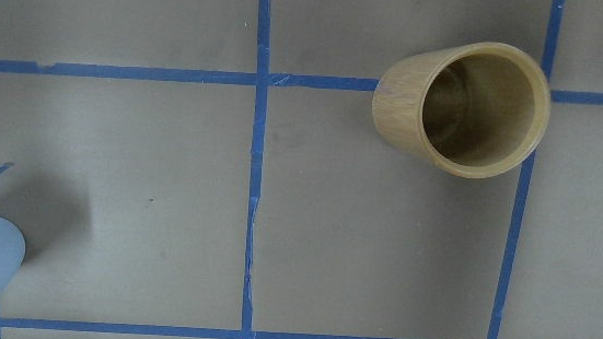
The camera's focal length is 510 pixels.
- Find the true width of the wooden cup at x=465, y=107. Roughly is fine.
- 8cm
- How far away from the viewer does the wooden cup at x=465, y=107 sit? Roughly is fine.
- 42cm
